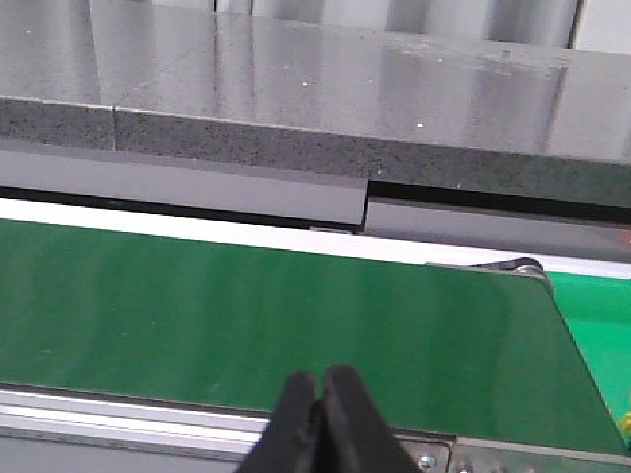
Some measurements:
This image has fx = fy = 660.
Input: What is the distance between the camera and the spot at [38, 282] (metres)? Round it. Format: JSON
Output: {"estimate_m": 0.35}
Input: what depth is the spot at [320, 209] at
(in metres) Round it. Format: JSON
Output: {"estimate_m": 0.60}
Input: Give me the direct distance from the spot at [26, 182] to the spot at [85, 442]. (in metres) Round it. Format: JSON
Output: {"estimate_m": 0.37}
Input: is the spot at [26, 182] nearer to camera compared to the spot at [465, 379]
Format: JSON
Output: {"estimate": false}
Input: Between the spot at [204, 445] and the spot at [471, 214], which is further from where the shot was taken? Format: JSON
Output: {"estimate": "spot at [471, 214]"}
